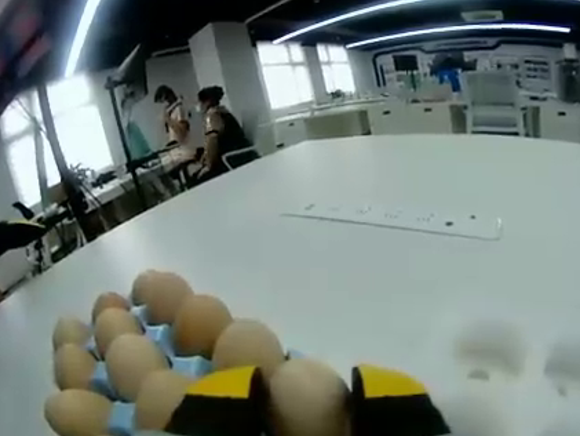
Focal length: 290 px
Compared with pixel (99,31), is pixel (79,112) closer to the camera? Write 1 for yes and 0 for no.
0
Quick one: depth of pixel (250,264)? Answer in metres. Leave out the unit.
0.31
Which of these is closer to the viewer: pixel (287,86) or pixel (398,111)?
pixel (398,111)
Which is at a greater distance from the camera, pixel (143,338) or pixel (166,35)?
pixel (166,35)
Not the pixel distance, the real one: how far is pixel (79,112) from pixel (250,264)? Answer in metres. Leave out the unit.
4.49
